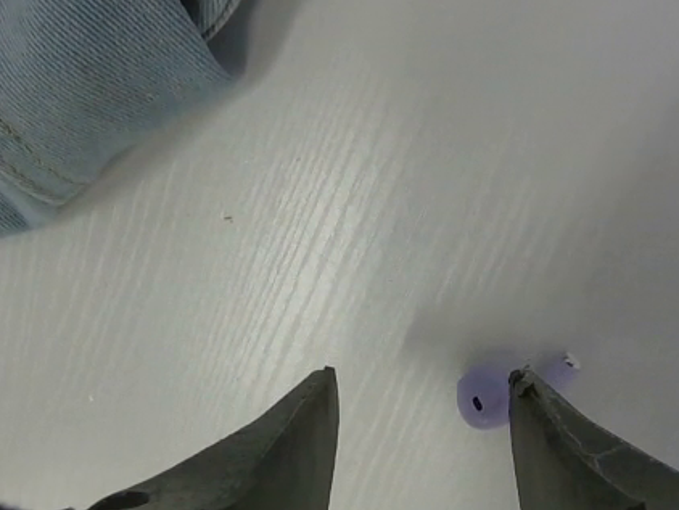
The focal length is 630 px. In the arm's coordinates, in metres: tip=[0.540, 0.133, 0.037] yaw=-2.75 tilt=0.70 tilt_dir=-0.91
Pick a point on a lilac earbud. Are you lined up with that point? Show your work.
Lilac earbud: pixel (483, 390)
Spot straight below the gripper: (442, 354)
Gap right in the image ≈ 0.011 m
Gap up in the image ≈ -0.009 m
Image right, in the arm's axes = (cos(yaw), sin(yaw)) = (cos(-2.75), sin(-2.75)) = (-0.924, -0.382)
Image up, in the arm's axes = (-sin(yaw), cos(yaw)) = (0.382, -0.924)
Move = gap right × image right + gap up × image up = 0.011 × (-0.924, -0.382) + (-0.009) × (0.382, -0.924) = (-0.014, 0.004) m
Goal = tip + move = (0.540, 0.133) + (-0.014, 0.004) = (0.526, 0.137) m
Distance to move = √((-0.014)² + 0.004²) = 0.015 m
Lined up (within 0.02 m)? 0.015 < 0.02, so yes
